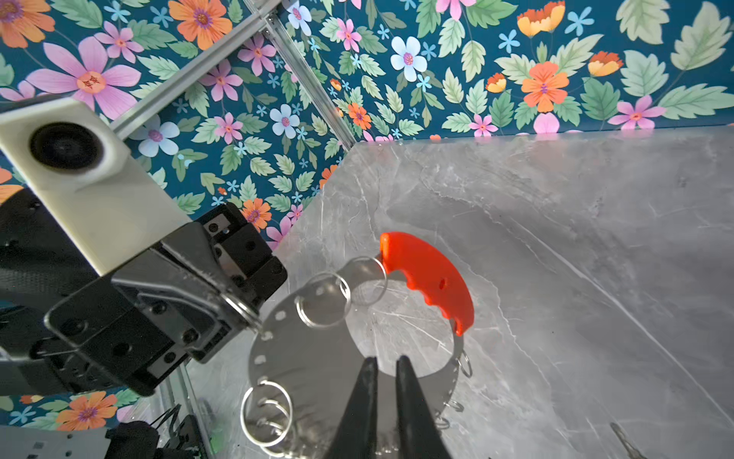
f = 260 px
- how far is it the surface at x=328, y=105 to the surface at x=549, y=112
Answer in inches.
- My estimate is 23.7 in.
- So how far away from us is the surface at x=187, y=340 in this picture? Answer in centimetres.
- It's about 14.5 cm away.
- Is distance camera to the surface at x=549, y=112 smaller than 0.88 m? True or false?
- True
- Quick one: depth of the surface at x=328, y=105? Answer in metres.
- Somewhere near 0.806 m.
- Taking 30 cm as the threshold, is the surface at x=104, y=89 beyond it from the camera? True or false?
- True
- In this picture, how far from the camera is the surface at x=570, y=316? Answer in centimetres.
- It's about 29.8 cm away.
